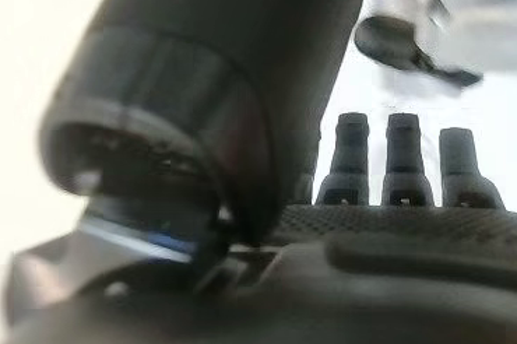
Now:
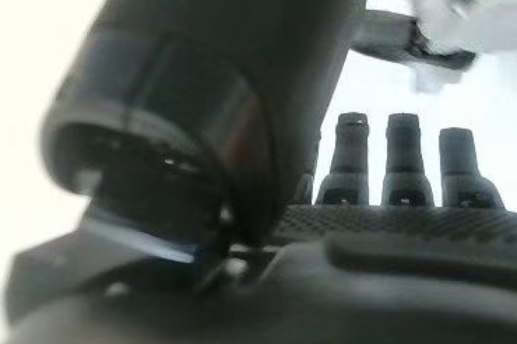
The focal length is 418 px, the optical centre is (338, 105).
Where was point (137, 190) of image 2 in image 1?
on the gripper
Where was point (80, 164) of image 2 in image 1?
on the gripper
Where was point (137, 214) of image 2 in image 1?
on the gripper
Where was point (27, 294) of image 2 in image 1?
on the gripper
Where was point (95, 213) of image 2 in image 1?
on the gripper
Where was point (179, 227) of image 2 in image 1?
on the gripper
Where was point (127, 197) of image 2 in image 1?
on the gripper
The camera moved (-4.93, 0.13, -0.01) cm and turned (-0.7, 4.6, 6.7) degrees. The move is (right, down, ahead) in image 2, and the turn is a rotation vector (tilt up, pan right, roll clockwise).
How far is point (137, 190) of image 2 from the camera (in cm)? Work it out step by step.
In image 1: it moves with the camera, so can't triangulate
Estimated depth ≈ 5.5 cm
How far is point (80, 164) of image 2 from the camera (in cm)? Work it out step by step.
In image 1: it moves with the camera, so can't triangulate
Estimated depth ≈ 5.6 cm
